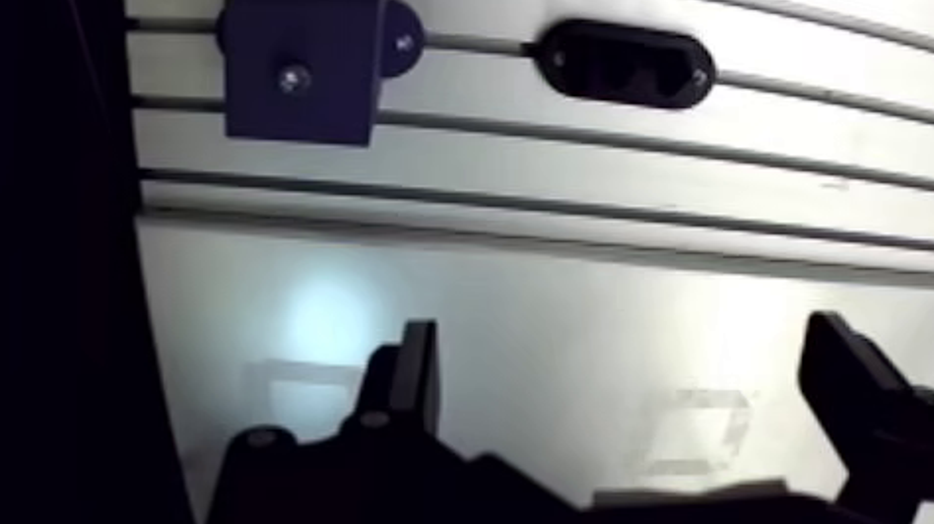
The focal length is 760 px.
Input: Next: the blue block or the desk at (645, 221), which is closer to the camera?
Output: The blue block.
Input: Is the width of the black holder above 4 in?
Output: No.
Input: longest dimension the black holder
I need it in inches.
Output: 4.3 in.
